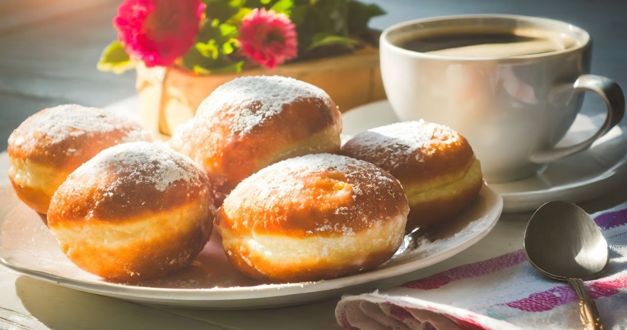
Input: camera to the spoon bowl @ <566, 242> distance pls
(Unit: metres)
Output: Close to 0.387 metres.
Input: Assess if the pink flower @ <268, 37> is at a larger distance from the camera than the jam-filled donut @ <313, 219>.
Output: yes
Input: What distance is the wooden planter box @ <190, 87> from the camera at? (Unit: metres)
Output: Close to 0.571 metres.
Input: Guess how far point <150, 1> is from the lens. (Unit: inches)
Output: Maybe 21.5 inches.
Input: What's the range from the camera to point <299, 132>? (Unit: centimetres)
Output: Estimated at 39.9 centimetres.
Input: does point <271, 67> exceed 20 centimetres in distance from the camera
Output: yes
